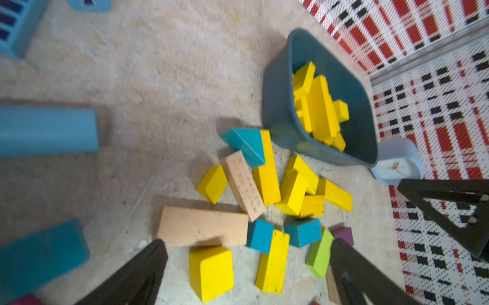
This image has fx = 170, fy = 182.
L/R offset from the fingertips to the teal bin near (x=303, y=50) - 88 millimeters right
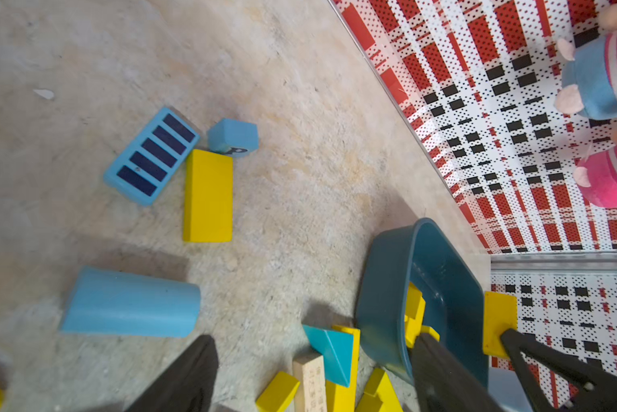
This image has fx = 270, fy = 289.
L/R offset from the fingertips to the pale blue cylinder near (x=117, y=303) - 98 millimeters left
